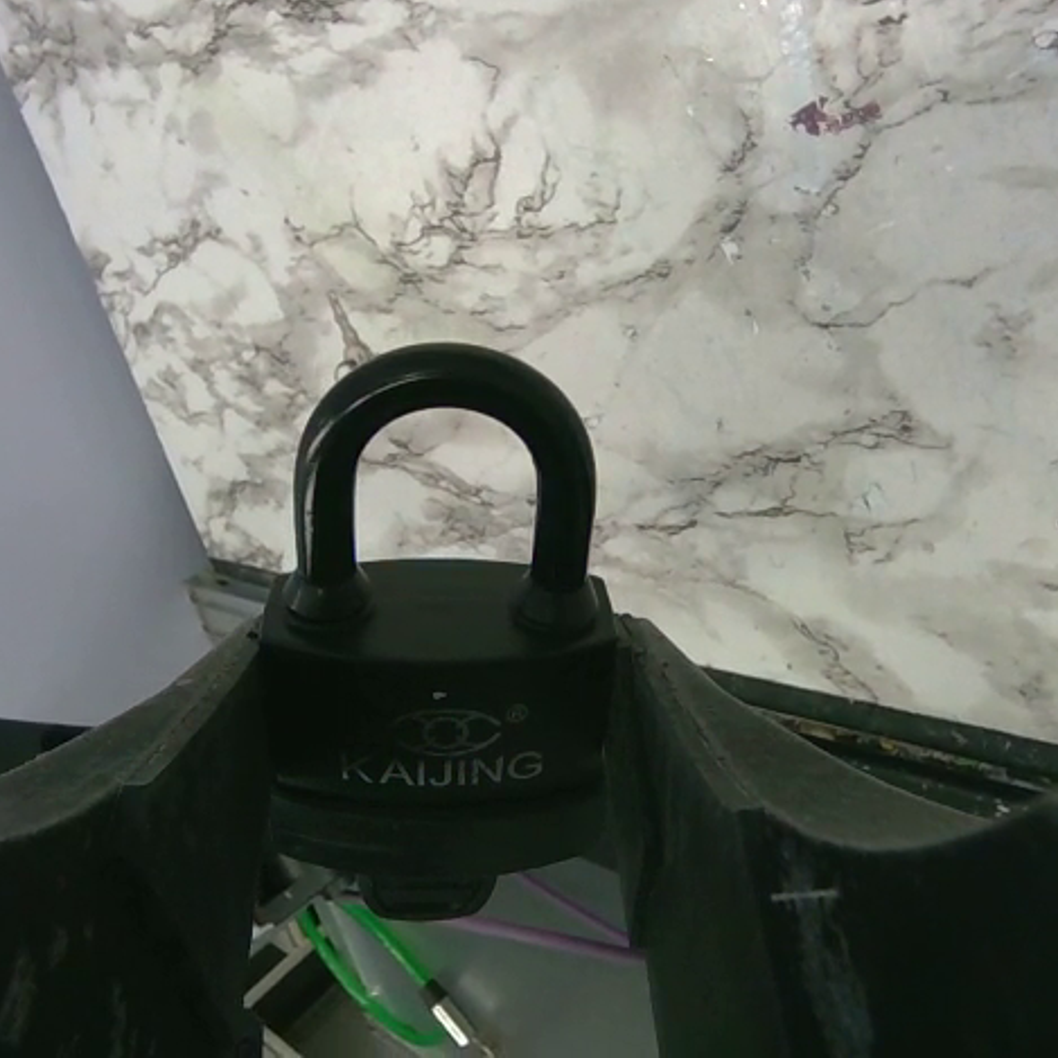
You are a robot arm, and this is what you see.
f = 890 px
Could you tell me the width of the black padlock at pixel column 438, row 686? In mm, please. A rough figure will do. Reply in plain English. It measures about 52 mm.
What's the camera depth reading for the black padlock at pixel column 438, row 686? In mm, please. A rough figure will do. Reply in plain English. Its depth is about 126 mm.
